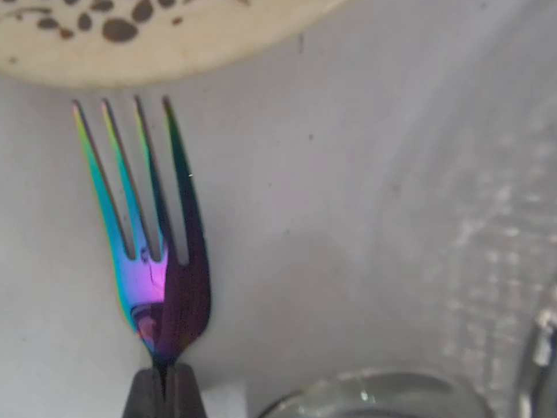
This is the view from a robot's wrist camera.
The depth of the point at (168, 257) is 9 cm.
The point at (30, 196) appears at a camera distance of 9 cm.
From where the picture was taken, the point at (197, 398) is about 8 cm away.
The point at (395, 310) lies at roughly 9 cm from the camera.
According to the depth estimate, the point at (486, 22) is 8 cm from the camera.
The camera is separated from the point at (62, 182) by 9 cm.
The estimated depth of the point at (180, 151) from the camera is 8 cm.
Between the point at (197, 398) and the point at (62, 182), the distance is 6 cm.
